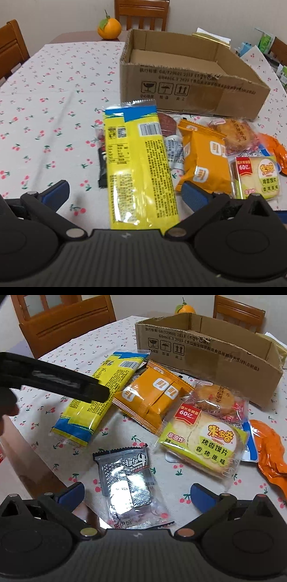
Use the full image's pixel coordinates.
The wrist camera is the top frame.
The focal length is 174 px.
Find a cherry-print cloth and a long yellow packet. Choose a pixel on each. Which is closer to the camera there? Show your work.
Cherry-print cloth: pixel (23, 124), depth ≈ 23.9 cm
Long yellow packet: pixel (140, 166), depth ≈ 16.9 cm
Comparison: 16.9 < 23.9
Closer to the camera: long yellow packet
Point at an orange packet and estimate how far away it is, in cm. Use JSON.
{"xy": [205, 161], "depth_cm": 15.9}
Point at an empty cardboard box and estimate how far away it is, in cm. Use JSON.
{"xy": [193, 87], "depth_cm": 22.1}
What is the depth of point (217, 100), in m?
0.234
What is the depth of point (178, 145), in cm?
19.5
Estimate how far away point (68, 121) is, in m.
0.244
